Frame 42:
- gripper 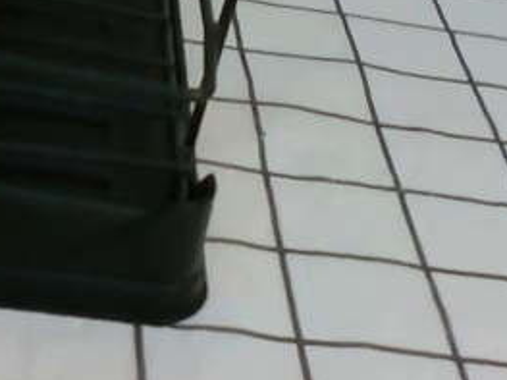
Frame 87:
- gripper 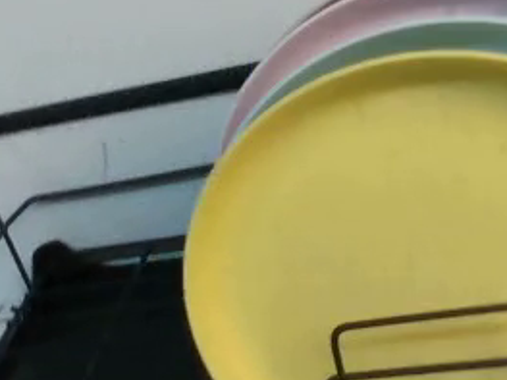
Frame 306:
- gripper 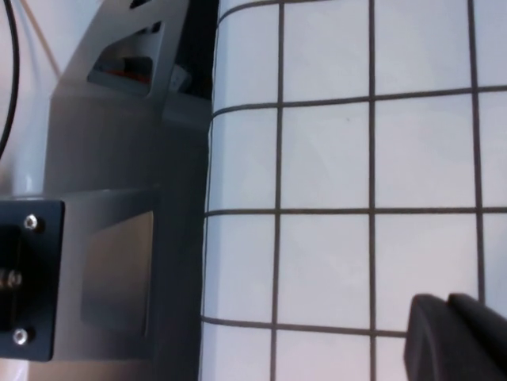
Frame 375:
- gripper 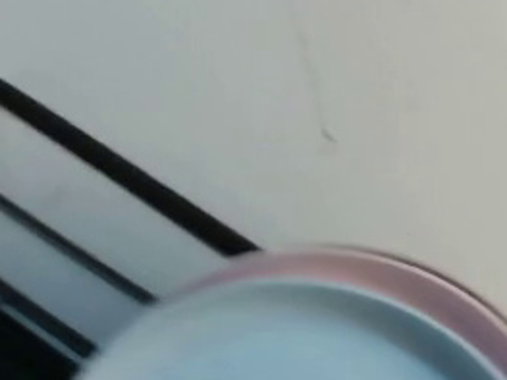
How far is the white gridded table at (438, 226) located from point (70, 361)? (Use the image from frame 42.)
about 12.9 centimeters
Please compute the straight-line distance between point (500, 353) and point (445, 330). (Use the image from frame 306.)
about 1.0 centimeters
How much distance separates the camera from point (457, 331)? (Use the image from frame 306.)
about 9.4 centimeters
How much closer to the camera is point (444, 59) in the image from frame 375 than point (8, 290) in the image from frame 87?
18.1 centimeters
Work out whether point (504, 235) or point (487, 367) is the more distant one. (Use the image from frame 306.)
point (504, 235)
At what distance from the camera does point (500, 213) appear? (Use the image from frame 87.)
about 40.0 centimeters
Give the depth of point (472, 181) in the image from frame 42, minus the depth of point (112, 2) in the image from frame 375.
-13.3 centimeters
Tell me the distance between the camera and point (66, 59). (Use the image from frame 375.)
about 51.4 centimeters
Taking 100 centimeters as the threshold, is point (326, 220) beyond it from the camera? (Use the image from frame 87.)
no
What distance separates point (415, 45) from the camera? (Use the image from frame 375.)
about 47.1 centimeters
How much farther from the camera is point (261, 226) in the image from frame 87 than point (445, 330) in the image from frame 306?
33.1 centimeters
